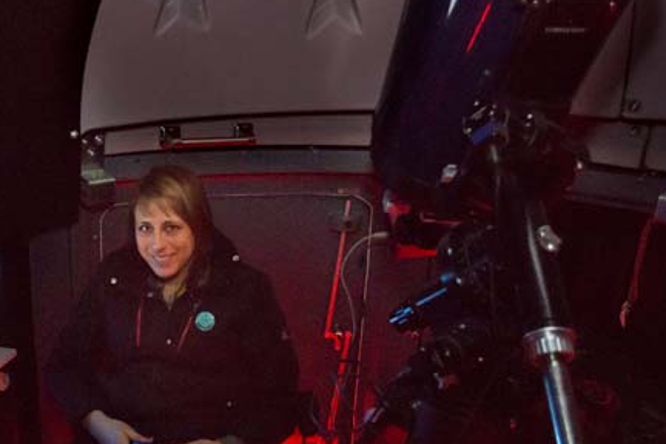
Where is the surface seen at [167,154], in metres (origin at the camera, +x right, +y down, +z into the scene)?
(-0.69, -0.28, 2.73)

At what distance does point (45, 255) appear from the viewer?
231cm

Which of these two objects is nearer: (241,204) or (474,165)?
(474,165)

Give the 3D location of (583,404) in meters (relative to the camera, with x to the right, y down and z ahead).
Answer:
(0.45, 0.35, 1.37)

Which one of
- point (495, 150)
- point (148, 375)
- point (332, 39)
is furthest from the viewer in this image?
point (332, 39)

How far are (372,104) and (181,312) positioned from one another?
1.34 m

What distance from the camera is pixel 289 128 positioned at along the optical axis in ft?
9.66

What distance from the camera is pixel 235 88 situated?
2.85 m

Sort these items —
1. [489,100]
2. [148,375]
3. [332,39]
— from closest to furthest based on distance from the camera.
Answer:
[489,100] < [148,375] < [332,39]

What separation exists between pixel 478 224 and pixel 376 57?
1.74 metres

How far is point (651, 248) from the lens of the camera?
241cm

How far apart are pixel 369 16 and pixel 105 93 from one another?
110cm

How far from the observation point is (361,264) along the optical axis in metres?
2.68

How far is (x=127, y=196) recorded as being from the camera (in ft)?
8.00

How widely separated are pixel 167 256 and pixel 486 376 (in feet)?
3.50

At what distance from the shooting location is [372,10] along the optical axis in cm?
271

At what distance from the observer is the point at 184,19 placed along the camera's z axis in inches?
106

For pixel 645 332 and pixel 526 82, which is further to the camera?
pixel 645 332

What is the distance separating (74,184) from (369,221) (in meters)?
1.85

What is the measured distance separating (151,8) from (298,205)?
3.22ft

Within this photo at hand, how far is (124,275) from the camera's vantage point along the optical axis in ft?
6.44

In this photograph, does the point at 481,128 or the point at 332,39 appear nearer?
the point at 481,128

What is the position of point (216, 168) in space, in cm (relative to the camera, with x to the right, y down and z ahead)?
(-46, -21, 262)
